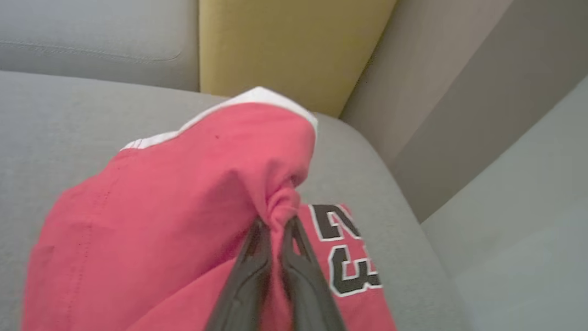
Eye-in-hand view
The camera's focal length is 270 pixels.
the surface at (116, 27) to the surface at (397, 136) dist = 58 cm
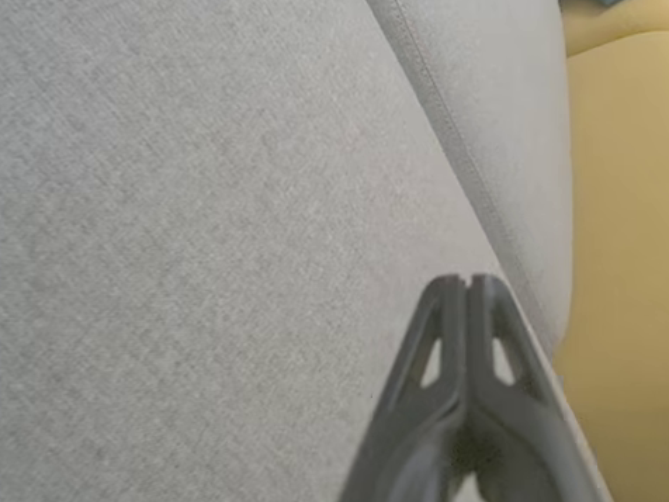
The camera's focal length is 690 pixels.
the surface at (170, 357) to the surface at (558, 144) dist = 84 cm
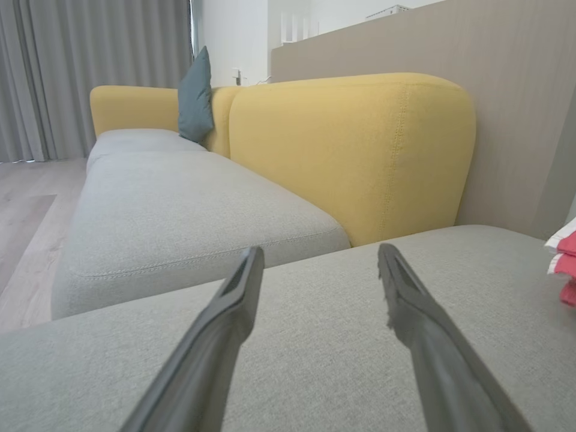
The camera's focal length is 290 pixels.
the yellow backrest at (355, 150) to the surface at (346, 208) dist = 15 cm
